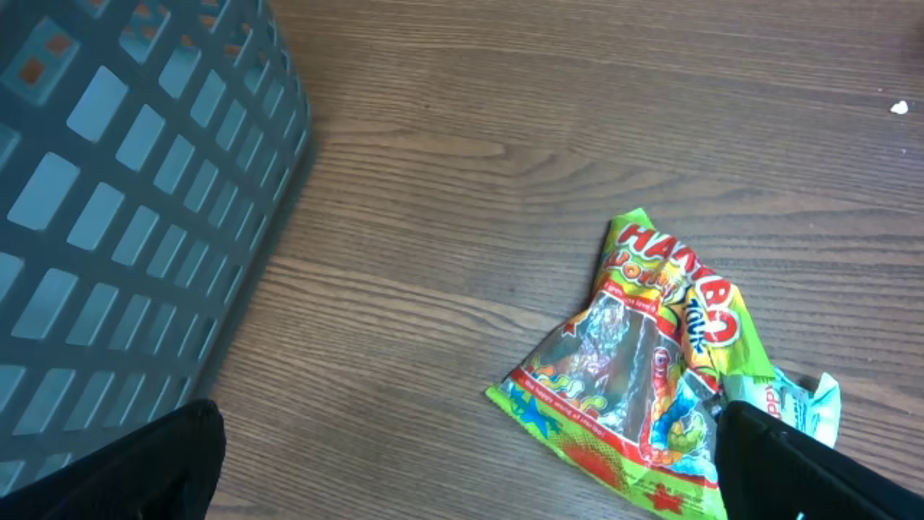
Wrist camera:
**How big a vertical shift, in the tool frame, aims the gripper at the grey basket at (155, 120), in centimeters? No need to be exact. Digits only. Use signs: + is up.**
4

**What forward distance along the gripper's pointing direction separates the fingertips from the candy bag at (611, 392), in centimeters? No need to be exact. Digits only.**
14

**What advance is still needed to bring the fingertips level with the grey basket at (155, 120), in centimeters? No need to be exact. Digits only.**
13

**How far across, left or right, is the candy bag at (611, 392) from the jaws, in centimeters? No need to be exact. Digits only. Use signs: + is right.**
8

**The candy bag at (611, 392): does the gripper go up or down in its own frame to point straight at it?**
down

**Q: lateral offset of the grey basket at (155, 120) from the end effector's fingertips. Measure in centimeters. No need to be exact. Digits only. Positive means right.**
-13

